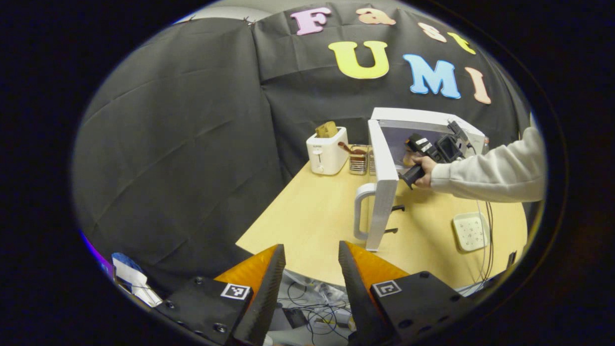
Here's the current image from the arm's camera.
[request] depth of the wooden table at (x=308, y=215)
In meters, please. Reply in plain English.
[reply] In this image, the depth of the wooden table at (x=308, y=215) is roughly 0.518 m.
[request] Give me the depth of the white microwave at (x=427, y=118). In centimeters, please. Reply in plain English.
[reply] Measured from the camera, the white microwave at (x=427, y=118) is 46.3 cm away.
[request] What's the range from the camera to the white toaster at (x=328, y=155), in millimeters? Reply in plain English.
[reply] The distance between the lens and the white toaster at (x=328, y=155) is 647 mm.
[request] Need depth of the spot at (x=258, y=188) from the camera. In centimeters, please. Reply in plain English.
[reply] The camera is separated from the spot at (x=258, y=188) by 100.1 cm.
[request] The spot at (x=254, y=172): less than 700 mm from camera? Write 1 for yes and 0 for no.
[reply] 0
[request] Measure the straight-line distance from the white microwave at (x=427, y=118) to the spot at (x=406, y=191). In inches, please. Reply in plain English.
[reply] Measured point to point, the white microwave at (x=427, y=118) and the spot at (x=406, y=191) are 13.8 in apart.
